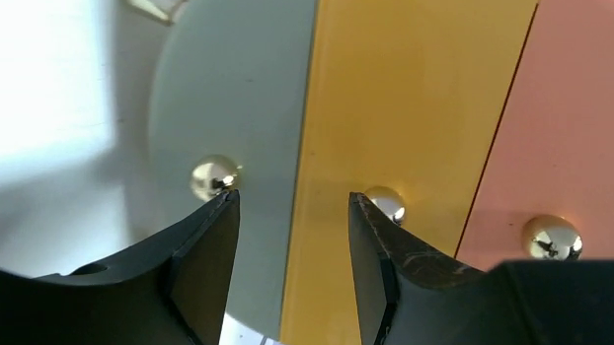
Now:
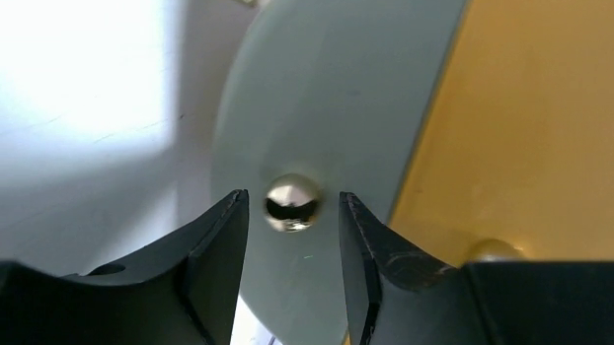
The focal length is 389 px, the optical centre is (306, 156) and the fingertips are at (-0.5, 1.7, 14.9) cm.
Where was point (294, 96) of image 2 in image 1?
[203, 87]
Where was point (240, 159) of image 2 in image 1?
[169, 146]
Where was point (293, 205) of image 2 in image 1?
[215, 179]
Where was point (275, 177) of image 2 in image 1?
[199, 159]
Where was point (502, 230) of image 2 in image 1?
[383, 177]
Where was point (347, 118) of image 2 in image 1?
[247, 101]
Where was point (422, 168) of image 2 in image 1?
[310, 133]
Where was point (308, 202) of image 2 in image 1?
[227, 175]
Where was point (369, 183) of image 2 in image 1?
[274, 153]
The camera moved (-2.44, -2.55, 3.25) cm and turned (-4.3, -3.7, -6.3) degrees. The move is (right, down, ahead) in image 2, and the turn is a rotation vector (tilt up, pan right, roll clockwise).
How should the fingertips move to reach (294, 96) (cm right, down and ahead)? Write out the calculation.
In image 1: (203, 87)
Lens distortion: small
Without the rotation = (203, 87) rotated by (4.3, 3.7, 6.3) degrees = (238, 48)
Disparity in x = 238 − 294 = -56 px
Pixels from centre = 238 − 306 = -68 px
Depth = (focal length × move right − pixels from centre × move ahead) / disparity = (389 × (-2.44) − (-68) × 3.25) / (-56) = (-949.16 − (-221)) / (-56) = -728.16 / (-56) = 13.0 cm
Right of the camera = (x − centre x) × depth / focal length = (294 − 306) × 13.0 / 389 = -0.4 cm
Down from the camera = (y − centre y) × depth / focal length = (96 − 156) × 13.0 / 389 = -2.0 cm
From the fingertips = (right, down, depth) − fingertips = (-0.4, -2.0, 13.0) − (-0.5, 1.7, 14.9) = (0.1, -3.7, -1.9) cm
Between the fingers? no
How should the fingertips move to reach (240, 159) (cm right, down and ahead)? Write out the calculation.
In image 1: (169, 146)
Lens distortion: small
Without the rotation = (169, 146) rotated by (4.3, 3.7, 6.3) degrees = (199, 104)
Disparity in y = 104 − 159 = -55 px
Pixels from centre = 104 − 156 = -52 px
Depth = (focal length × move down − pixels from centre × move ahead) / disparity = (389 × (-2.55) − (-52) × 3.25) / (-55) = (-991.95 − (-169)) / (-55) = -822.95 / (-55) = 15.0 cm
Right of the camera = (x − centre x) × depth / focal length = (240 − 306) × 15.0 / 389 = -2.5 cm
Down from the camera = (y − centre y) × depth / focal length = (159 − 156) × 15.0 / 389 = 0.1 cm
From the fingertips = (right, down, depth) − fingertips = (-2.5, 0.1, 15.0) − (-0.5, 1.7, 14.9) = (-2.0, -1.6, 0.1) cm
Between the fingers? maybe
